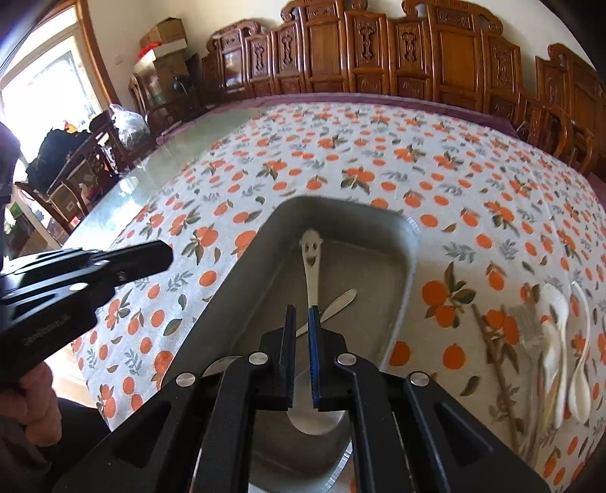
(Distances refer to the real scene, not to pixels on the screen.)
The spot at pixel column 210, row 241 lies at a distance from the spot at pixel column 252, row 159 of about twenty centimetres.
When the spot at pixel column 159, row 325 and the spot at pixel column 178, row 203 are compared by distance to the camera, the closer is the spot at pixel column 159, row 325.
Comparing how far the spot at pixel column 264, row 432 and the spot at pixel column 252, row 159 are from the camera, the farther is the spot at pixel column 252, row 159.
The distance between the lens and the spot at pixel column 308, row 84 is one hundred eight centimetres.
In camera coordinates, the spot at pixel column 269, row 361 has a depth of eight centimetres.
The range from the camera to the spot at pixel column 210, row 241 is twenty-seven centimetres.
Between the spot at pixel column 264, row 432 and the spot at pixel column 269, row 361, the distance is eleven centimetres.
